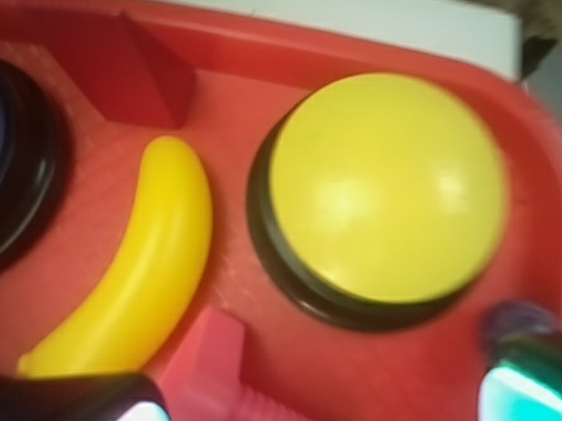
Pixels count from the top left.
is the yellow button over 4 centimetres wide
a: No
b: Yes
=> b
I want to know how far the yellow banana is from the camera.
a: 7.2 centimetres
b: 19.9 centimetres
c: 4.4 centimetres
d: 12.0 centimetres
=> d
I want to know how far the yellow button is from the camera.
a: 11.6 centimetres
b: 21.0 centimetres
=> a
